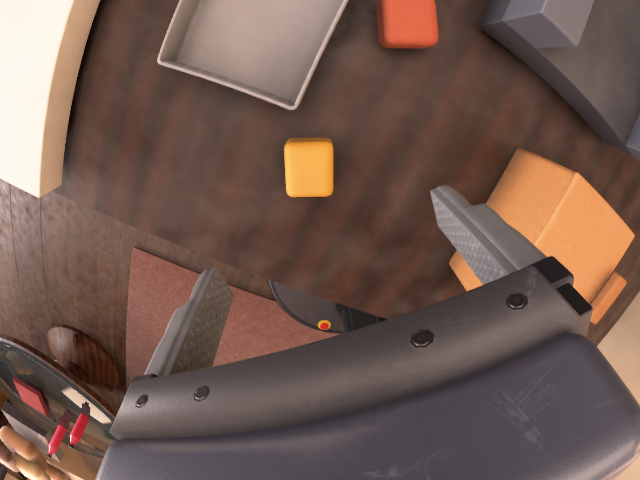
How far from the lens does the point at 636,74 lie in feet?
0.614

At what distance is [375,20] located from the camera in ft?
0.745

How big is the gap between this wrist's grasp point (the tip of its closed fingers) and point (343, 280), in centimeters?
19.4

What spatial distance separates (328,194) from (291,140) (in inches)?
2.16

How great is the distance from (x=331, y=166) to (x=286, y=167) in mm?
37

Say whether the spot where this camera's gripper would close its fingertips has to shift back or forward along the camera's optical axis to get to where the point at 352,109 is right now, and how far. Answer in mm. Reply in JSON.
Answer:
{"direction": "forward", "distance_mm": 108}

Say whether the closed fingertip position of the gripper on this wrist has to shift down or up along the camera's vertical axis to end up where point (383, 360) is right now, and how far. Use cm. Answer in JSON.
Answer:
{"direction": "down", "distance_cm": 2.0}

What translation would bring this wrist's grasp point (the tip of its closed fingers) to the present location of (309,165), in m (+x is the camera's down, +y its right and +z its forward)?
(-0.063, -0.011, 0.101)

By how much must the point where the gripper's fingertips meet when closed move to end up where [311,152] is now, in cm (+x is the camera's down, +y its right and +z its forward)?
(-7.3, -0.9, 9.6)

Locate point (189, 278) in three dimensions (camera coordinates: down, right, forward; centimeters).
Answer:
(17.4, -58.8, 137.0)

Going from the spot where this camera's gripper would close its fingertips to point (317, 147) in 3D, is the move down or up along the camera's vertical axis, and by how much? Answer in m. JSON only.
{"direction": "up", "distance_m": 0.077}

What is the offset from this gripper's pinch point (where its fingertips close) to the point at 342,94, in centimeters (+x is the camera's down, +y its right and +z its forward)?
(-12.8, 1.7, 10.2)

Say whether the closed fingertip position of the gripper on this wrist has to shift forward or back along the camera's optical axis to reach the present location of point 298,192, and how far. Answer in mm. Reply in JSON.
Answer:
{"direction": "forward", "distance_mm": 111}

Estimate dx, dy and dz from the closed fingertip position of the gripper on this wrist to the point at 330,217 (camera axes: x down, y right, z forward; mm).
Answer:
(-25, 8, 155)

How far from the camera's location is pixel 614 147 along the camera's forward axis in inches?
9.94

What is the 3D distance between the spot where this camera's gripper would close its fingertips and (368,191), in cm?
15.7

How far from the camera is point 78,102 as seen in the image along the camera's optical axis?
0.799 feet

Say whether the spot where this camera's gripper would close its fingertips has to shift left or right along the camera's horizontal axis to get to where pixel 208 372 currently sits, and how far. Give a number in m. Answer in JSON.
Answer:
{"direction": "left", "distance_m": 0.030}

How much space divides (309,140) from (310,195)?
0.046m

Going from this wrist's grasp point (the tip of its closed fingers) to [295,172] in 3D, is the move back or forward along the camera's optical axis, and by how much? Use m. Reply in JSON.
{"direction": "forward", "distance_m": 0.103}
